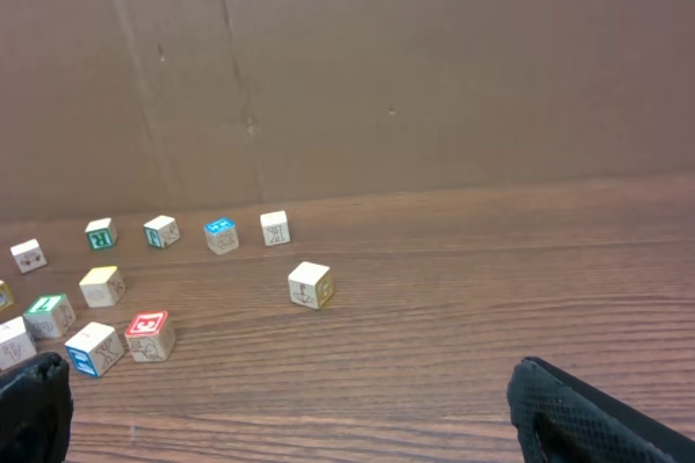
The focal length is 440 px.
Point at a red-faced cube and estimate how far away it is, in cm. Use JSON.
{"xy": [151, 331], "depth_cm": 36.6}
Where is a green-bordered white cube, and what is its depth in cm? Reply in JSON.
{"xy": [49, 315], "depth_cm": 41.8}
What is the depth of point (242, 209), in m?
0.646
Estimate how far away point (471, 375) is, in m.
0.313
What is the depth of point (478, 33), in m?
0.524
